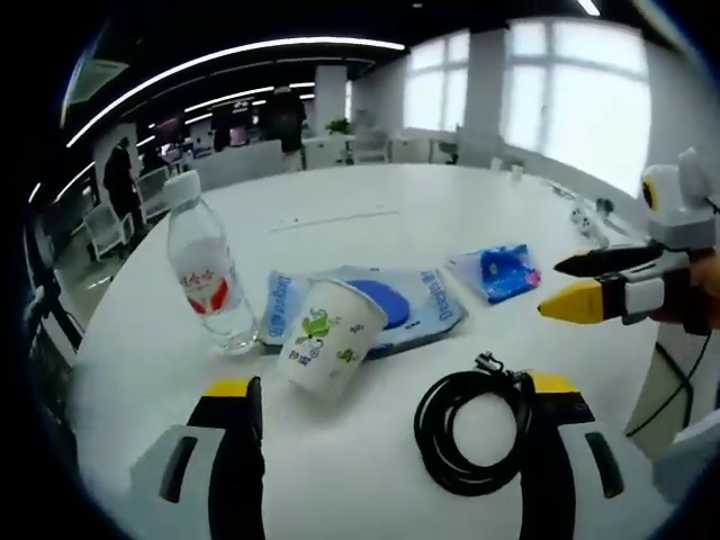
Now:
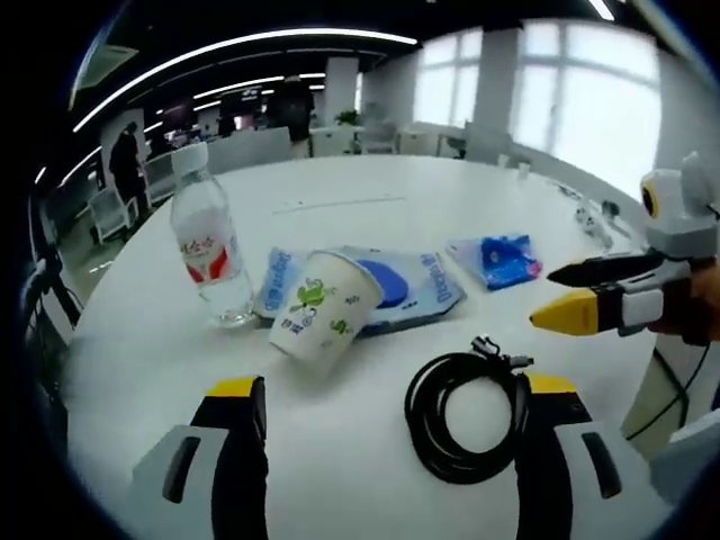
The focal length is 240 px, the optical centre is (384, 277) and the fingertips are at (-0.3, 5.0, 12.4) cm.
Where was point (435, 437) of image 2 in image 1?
[445, 453]
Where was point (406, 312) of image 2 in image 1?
[410, 332]
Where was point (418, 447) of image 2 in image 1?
[428, 464]
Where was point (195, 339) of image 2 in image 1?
[199, 367]
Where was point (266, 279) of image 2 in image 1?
[267, 306]
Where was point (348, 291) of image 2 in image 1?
[352, 320]
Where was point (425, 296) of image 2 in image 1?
[427, 315]
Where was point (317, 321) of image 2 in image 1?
[324, 352]
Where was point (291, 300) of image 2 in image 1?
[296, 331]
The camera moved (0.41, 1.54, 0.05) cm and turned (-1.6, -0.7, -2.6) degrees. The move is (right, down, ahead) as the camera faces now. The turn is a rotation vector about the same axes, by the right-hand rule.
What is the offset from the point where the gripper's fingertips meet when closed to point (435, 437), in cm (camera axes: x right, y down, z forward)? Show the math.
In image 1: (445, 453)
Lens distortion: too large to triangulate
Estimated depth ≈ 13.8 cm
Right of the camera ≈ 3.6 cm
Down from the camera ≈ 11.2 cm
Offset = (right, down, depth) − fingertips = (3.6, 11.2, 13.8) − (-0.3, 5.0, 12.4) = (3.9, 6.2, 1.4) cm
Between the fingers? no
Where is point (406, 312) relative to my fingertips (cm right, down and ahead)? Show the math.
In image 1: (410, 332)
Lens distortion: too large to triangulate
Estimated depth ≈ 23.7 cm
Right of the camera = (x − centre x) × depth ÷ focal length = (406 − 384) × 23.7 ÷ 240 = 2.2 cm
Down from the camera = (y − centre y) × depth ÷ focal length = (312 − 277) × 23.7 ÷ 240 = 3.5 cm
Offset = (right, down, depth) − fingertips = (2.2, 3.5, 23.7) − (-0.3, 5.0, 12.4) = (2.5, -1.5, 11.3) cm
Between the fingers? no
